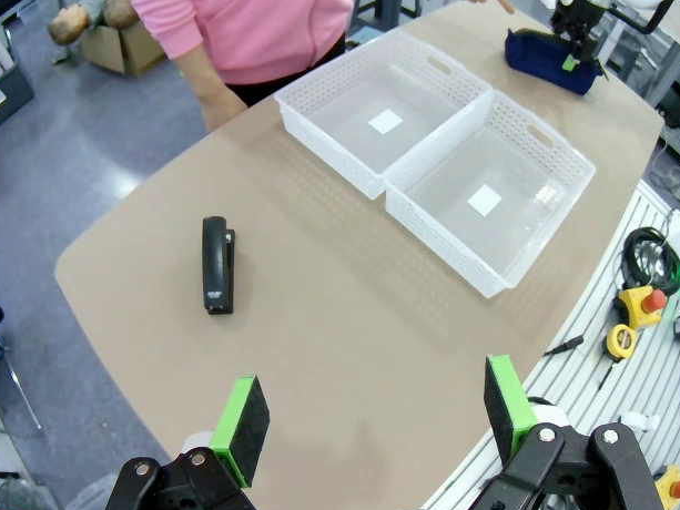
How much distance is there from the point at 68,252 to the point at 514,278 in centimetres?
63.1

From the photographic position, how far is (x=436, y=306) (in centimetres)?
51.4

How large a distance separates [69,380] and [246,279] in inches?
49.87

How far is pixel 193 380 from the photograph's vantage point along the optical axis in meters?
0.456

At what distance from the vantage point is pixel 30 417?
1171 millimetres

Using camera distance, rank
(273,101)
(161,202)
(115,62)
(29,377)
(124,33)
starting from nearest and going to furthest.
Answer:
(161,202) → (273,101) → (29,377) → (124,33) → (115,62)

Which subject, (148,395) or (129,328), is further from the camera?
(129,328)

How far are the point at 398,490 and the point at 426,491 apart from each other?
34 mm

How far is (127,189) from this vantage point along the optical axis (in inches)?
64.87

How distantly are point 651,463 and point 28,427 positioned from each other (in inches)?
77.83

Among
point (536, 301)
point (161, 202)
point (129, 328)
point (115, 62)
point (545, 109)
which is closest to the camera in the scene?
point (129, 328)

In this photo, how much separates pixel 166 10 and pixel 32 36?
3.282 m

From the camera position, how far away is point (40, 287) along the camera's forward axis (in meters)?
1.414

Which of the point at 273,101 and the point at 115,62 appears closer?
the point at 273,101

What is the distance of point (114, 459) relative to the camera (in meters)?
1.147

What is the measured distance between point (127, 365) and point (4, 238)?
1.758 metres

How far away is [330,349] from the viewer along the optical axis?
48.3 centimetres

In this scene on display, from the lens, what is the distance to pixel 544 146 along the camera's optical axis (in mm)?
588

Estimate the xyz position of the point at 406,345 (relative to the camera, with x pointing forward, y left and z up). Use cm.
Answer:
(48.9, -8.3, -11.3)

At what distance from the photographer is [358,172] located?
21.36 inches

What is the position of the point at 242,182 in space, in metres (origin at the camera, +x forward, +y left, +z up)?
(0.581, 0.145, 0.108)

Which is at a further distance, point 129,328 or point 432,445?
point 129,328

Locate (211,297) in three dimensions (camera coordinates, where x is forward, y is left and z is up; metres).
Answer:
(0.465, 0.154, -0.051)
